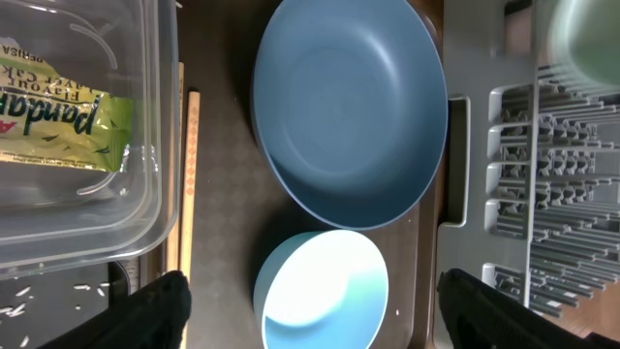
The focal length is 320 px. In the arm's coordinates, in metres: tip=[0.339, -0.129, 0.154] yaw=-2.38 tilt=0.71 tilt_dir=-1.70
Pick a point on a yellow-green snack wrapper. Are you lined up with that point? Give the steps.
Yellow-green snack wrapper: pixel (65, 121)
Where the gripper would land if it went straight down: (190, 215)
Error right in the picture: about -0.069 m
Error up in the picture: about 0.058 m
Picture right, in the arm's axes = (cos(yaw), sin(yaw)) = (cos(-2.38), sin(-2.38)) = (-0.724, -0.690)
Picture up, in the arm's axes = (-sin(yaw), cos(yaw)) = (0.690, -0.724)
Move = error right * picture right + error up * picture up = -0.069 * (-0.724, -0.690) + 0.058 * (0.690, -0.724) = (0.090, 0.006) m
New position = tip + move = (0.339, -0.129) + (0.090, 0.006) = (0.429, -0.123) m
Distance to move = sqrt(0.090^2 + 0.006^2) = 0.090 m
Lined up (within 0.02 m)? 0.090 >= 0.02, so no
